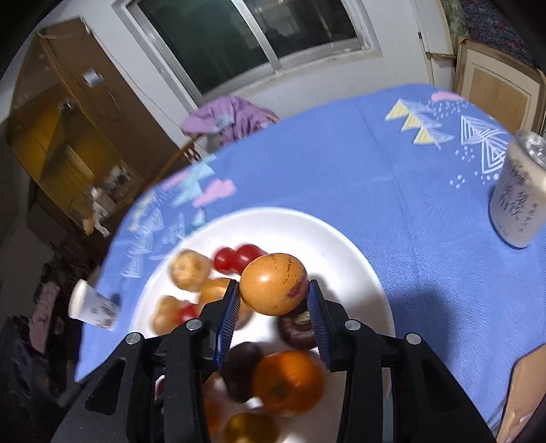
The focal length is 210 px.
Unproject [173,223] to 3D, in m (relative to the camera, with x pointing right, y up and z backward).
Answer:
(-0.179, 0.017, -0.345)

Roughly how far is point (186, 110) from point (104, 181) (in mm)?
975

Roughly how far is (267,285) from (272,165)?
23.7cm

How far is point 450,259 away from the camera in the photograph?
127 mm

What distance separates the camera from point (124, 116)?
819mm

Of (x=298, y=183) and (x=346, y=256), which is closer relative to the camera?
(x=346, y=256)

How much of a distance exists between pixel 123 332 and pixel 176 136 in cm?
130.0

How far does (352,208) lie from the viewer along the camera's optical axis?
202mm

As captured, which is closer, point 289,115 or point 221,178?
point 221,178

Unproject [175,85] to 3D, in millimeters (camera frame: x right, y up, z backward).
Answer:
(-604, 897, -943)

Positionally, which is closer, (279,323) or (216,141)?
(279,323)

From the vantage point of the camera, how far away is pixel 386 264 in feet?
0.508

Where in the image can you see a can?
[520, 191]

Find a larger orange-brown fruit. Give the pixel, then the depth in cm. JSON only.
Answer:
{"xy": [273, 283], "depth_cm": 10.8}

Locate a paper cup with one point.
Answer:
[93,305]

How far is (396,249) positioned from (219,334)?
0.498ft

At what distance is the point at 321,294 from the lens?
0.332ft

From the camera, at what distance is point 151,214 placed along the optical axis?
424 mm

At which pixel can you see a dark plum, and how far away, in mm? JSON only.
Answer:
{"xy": [297, 326], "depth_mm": 131}

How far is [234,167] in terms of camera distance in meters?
0.350

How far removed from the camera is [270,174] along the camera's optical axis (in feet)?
0.969

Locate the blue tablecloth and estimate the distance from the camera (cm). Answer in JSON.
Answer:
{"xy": [341, 170], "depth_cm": 23.9}
